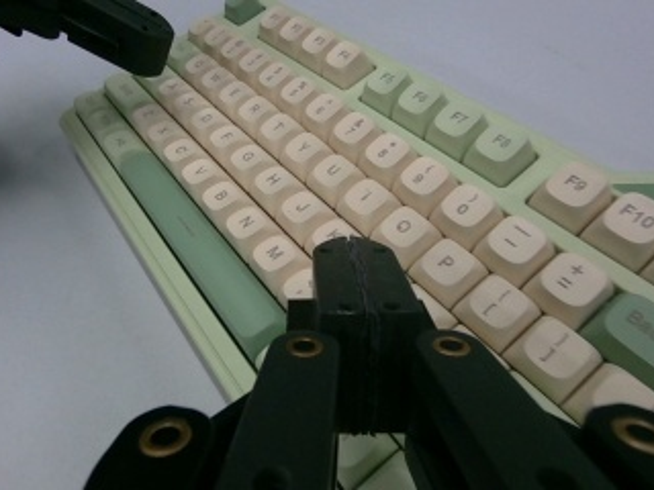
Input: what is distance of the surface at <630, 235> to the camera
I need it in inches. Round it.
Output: ~5 in.
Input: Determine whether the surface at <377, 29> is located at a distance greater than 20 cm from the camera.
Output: Yes.
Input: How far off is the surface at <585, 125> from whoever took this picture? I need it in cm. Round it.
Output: ~20 cm.
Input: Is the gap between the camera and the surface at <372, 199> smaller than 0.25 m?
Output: Yes.
